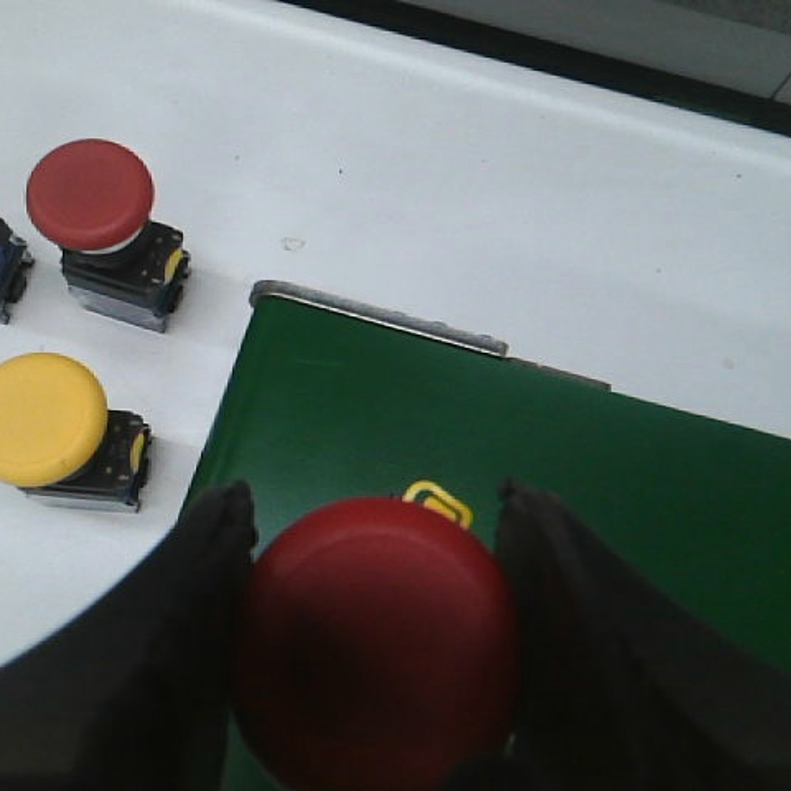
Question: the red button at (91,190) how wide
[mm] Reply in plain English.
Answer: Width-wise, the red button at (91,190) comes in at 37 mm.

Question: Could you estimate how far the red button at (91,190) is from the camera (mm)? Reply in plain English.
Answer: Looking through the camera, the red button at (91,190) is about 248 mm away.

